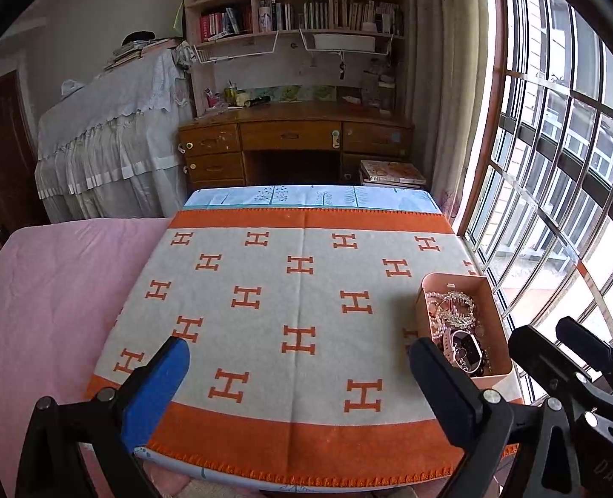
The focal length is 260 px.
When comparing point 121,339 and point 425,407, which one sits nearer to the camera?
point 425,407

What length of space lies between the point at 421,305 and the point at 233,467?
33.1 centimetres

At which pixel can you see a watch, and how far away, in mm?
(464, 344), 310 mm

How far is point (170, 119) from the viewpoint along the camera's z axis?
1194 mm

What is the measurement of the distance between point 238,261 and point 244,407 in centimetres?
26.8

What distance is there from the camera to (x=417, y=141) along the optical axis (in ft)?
3.591

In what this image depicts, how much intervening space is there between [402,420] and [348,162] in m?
1.167

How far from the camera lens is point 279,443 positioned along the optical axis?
23.8 centimetres

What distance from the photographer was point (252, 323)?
0.370 meters

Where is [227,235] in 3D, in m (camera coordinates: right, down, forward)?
(-0.165, -0.030, 0.533)

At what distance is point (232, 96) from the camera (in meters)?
1.408

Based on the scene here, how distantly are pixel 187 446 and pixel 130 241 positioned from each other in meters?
0.726

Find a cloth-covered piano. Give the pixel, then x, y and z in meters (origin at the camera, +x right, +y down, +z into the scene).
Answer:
(115, 138), at (-1.084, -0.659, 1.107)

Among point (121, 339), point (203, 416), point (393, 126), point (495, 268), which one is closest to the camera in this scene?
point (203, 416)

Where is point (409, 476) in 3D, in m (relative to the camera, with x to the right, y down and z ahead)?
(0.122, 0.254, 0.194)

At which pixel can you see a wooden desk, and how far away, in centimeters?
(293, 138), 118.3 centimeters

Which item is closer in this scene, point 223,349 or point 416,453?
point 416,453

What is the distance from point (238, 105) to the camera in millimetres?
1390

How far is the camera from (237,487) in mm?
196

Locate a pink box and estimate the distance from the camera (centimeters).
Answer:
[490, 306], 33.2 centimeters

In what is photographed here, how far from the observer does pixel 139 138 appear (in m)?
1.100

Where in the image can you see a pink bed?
(51, 283)
